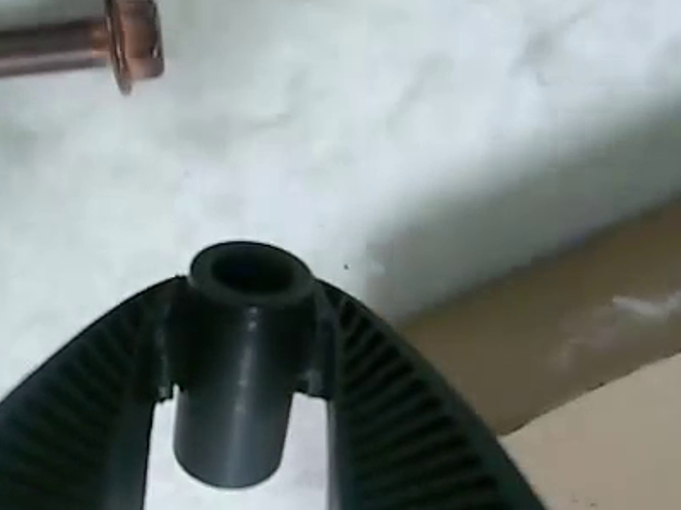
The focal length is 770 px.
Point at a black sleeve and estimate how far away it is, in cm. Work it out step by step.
Location: (242, 396)
Edge pixels: (238, 241), (263, 479)
Span in pixels = √((263 − 238)² + (479 − 241)²) = 239 px
Actual span ≈ 4.1 cm
Distance from the camera = focal length × actual span / span in pixels = 770 × 4.1 / 239 = 13.2 cm
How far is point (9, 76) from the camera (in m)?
0.15
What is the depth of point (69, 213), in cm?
16.8
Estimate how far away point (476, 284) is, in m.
0.19
